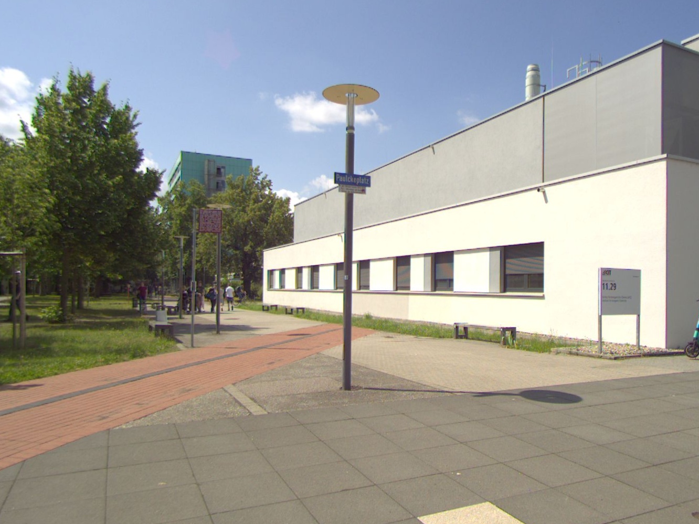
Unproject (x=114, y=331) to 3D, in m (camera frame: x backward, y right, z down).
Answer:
(-15.54, -6.92, 1.97)

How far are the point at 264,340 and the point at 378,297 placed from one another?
11.6 meters

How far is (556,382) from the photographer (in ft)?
24.6

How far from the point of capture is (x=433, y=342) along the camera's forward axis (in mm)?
13386

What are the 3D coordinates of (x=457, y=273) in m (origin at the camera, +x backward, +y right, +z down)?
(-19.20, 4.05, 0.39)

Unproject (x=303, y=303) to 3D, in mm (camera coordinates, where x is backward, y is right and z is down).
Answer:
(-34648, -3041, 2675)

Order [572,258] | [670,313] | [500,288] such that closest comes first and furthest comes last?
[670,313]
[572,258]
[500,288]

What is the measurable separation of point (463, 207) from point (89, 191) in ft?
42.2

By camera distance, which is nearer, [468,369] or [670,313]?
[468,369]

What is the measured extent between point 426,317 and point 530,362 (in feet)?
37.2

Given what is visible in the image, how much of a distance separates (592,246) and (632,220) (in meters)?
1.33

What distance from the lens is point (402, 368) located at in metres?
8.77

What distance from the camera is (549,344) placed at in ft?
40.4

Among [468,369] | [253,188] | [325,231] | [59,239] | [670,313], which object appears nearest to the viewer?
[468,369]

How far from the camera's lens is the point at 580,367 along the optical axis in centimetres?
881

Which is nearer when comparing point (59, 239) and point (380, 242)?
point (59, 239)

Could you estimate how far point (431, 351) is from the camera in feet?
37.3

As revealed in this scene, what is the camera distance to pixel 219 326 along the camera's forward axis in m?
19.0

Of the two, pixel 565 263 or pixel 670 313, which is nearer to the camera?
pixel 670 313

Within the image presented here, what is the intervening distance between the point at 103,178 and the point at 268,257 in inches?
938

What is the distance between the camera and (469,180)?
864 inches

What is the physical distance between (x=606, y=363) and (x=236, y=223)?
55636 mm

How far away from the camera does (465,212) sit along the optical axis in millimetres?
18660
